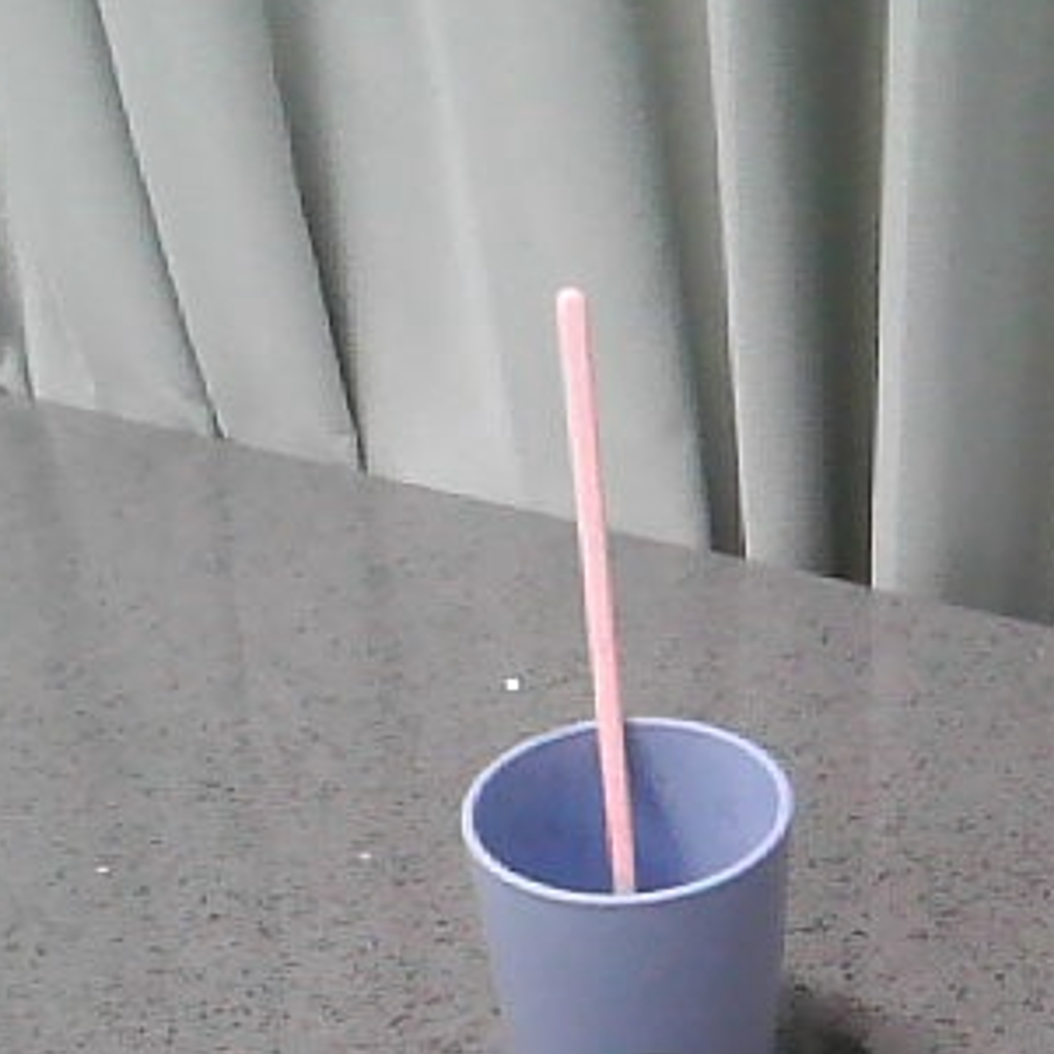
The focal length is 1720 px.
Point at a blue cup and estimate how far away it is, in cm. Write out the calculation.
Location: (663, 971)
Endpoints: (489, 932), (779, 953)
Size in pixels = √((779 - 489)² + (953 - 932)²) = 291 px
True size ≈ 6.8 cm
Depth = focal length × true size / size in pixels = 1720 × 6.8 / 291 = 40.2 cm
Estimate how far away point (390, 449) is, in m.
0.851
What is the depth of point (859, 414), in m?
0.749
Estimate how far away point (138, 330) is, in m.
0.882
